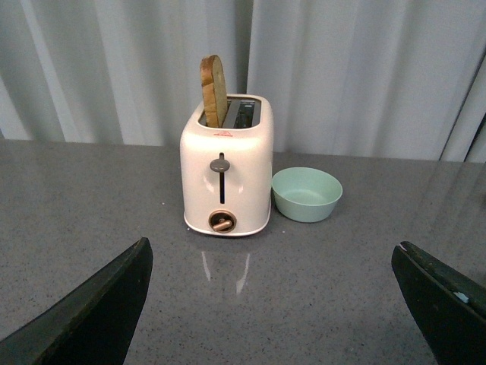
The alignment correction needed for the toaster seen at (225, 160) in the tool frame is 1.2 in left and 3.5 in down.
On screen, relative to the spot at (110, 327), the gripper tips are higher.
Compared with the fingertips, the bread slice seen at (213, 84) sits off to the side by 1.9 in left.
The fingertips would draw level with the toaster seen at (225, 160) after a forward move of 10.3 in.
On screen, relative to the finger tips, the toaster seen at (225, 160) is higher.
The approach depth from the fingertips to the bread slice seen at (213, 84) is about 14.2 in.
